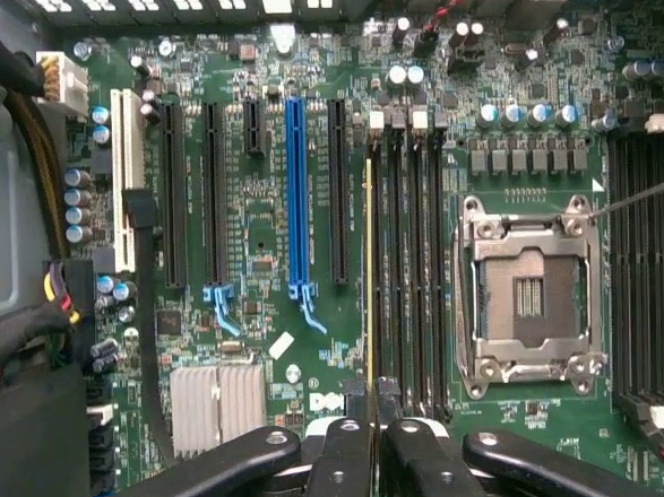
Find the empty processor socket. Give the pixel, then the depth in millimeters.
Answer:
[531,299], 224 millimeters

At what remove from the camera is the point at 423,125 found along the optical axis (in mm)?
206

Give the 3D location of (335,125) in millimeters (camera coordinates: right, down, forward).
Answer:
(2, -59, 216)

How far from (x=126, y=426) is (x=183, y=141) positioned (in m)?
0.147

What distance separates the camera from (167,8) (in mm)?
210

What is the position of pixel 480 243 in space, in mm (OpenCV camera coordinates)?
(74, -3, 220)

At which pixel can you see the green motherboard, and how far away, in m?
(266, 198), 0.225 m

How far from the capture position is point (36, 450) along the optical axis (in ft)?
0.549

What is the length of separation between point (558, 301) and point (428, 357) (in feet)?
0.238

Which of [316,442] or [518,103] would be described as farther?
[518,103]

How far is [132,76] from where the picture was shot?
0.224 m

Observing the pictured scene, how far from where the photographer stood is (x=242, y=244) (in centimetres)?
22.5

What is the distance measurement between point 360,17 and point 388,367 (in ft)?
0.582

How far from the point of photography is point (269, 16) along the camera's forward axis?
0.721 feet

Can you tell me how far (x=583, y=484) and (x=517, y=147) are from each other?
17.7 centimetres

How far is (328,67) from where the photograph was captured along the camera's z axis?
0.225 m

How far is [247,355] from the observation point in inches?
8.73

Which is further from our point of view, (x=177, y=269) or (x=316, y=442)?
(x=177, y=269)

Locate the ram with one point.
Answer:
[369, 278]
